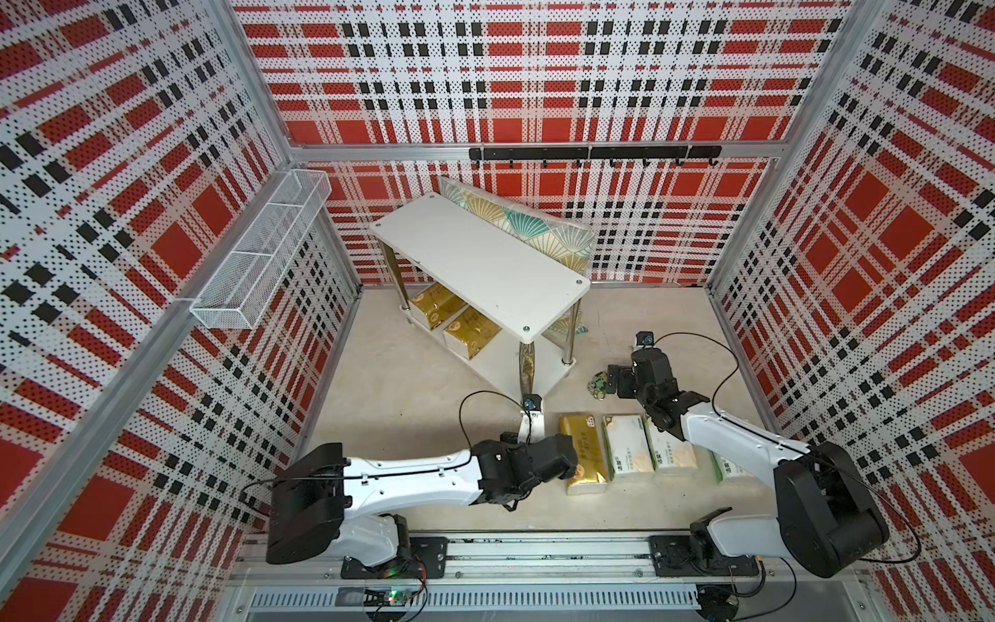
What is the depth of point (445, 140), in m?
0.91
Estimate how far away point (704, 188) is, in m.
1.02
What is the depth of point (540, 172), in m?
0.99
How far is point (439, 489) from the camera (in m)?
0.49
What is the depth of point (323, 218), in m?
1.04
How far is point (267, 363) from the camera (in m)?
0.85
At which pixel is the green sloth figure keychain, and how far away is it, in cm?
(598, 386), 98.1 cm
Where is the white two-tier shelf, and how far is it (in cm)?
(500, 308), 71.7 cm
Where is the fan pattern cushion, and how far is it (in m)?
(572, 248), 0.811 m
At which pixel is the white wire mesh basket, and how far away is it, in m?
(235, 296), 0.698 m
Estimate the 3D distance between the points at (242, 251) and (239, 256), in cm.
1.1
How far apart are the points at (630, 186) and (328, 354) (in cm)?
99.3
